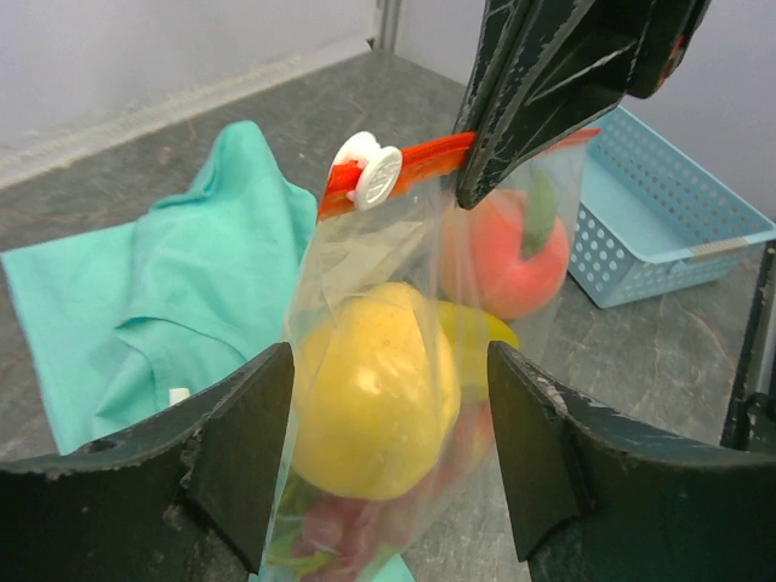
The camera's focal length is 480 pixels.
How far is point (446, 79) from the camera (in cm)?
82.9
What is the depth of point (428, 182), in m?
0.154
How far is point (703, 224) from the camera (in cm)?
56.5
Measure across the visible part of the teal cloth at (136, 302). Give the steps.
True size: about 29.0 cm
Endpoints: (34, 360), (314, 202)
Size in pixels = sqrt((314 - 34)^2 + (360 - 202)^2) = 322 px
